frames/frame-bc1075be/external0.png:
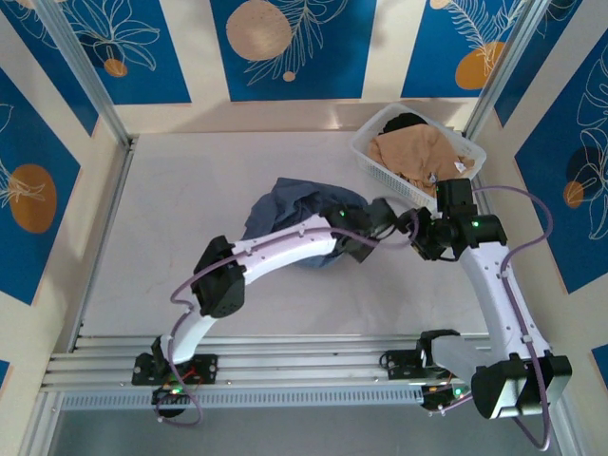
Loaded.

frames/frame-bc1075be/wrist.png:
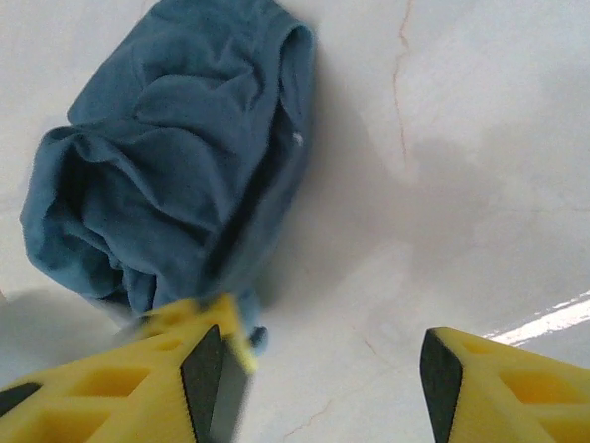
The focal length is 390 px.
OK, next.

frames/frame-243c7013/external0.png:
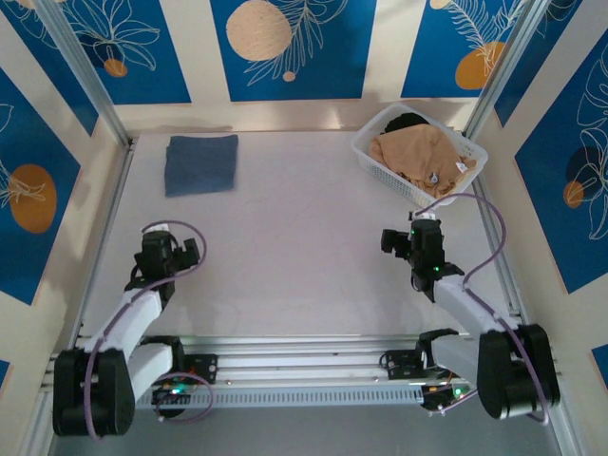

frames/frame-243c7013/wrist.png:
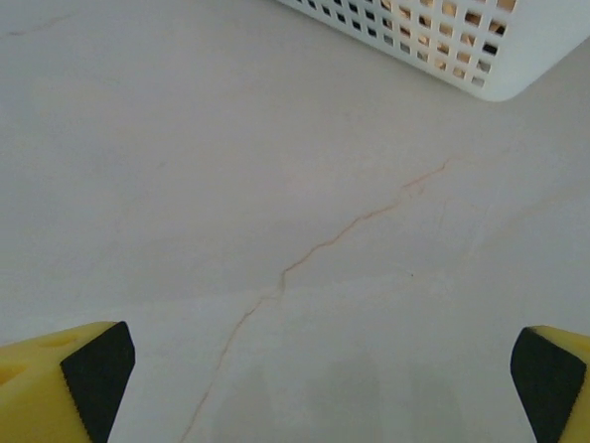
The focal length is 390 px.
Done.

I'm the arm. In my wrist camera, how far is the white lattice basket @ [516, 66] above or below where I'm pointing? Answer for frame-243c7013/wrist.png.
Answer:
up 50 mm
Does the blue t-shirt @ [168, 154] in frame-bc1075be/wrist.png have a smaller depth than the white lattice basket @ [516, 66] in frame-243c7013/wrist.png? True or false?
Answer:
false
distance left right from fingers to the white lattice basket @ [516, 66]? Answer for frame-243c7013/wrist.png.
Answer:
right 85 mm
